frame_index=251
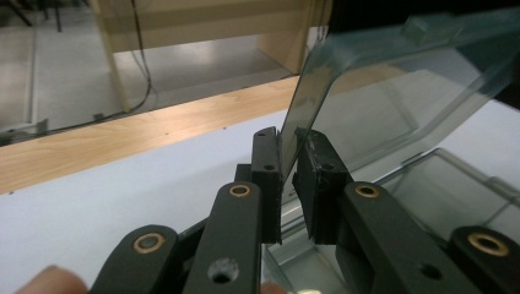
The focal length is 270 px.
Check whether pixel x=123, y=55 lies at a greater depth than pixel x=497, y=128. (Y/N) Y
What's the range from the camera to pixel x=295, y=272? approx. 19.0 centimeters
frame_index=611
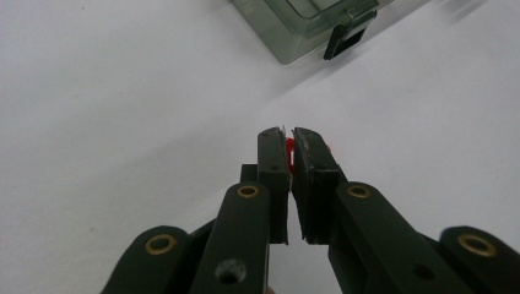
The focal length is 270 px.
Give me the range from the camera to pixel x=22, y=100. approx. 13.1 centimeters
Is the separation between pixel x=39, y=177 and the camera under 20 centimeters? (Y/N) Y
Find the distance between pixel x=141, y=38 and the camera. approx. 14.9 centimeters
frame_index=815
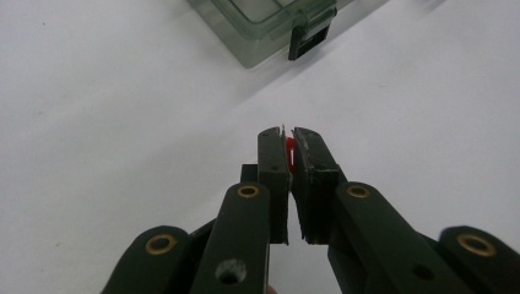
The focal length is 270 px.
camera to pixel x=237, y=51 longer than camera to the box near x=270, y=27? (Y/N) Y
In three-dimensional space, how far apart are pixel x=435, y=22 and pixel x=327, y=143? approx. 12.4 centimeters
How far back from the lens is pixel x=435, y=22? approx. 18.5 centimeters
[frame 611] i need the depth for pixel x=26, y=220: approx. 11.9 centimeters
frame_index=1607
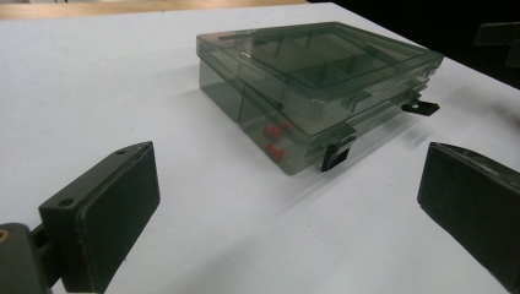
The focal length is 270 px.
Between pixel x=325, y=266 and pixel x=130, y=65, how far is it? approx. 24.5 centimeters
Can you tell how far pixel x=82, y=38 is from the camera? approx. 27.6 centimeters
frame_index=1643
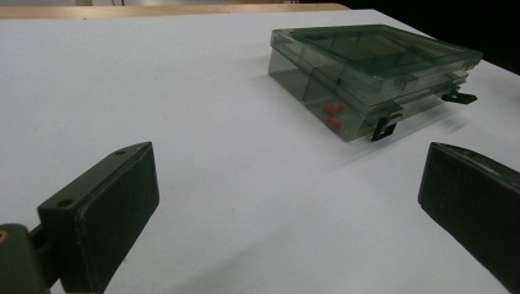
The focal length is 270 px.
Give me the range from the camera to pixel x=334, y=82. approx. 23.1 centimeters
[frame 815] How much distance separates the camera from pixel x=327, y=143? approx. 15.3 centimeters
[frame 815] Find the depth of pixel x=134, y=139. approx. 13.9 centimeters
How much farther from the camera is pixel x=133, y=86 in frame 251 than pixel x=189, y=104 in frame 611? 159.2 centimeters
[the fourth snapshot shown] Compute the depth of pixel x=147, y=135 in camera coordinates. approx. 19.7 centimeters
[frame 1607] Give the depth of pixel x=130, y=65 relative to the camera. approx. 25.9 centimeters
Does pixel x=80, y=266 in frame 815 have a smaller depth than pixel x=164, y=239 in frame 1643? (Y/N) Y
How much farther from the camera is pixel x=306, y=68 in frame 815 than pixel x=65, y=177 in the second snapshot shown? 3.8 centimeters
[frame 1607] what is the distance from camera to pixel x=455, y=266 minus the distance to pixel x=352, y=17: approx. -36.8 centimeters
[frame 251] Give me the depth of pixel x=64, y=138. approx. 30.8 centimeters
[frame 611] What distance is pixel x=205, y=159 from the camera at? approx. 13.8 centimeters
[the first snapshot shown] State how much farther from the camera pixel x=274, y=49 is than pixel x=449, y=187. approx. 189.8 centimeters
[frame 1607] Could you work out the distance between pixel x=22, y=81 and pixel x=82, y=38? approx. 8.9 centimeters
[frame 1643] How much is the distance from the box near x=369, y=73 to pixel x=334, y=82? approx. 3.2 centimeters
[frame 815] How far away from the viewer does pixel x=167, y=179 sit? approx. 13.7 centimeters
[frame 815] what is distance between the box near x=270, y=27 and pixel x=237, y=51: approx. 3.1 centimeters
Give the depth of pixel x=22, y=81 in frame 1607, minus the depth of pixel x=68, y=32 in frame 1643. -8.3 centimeters
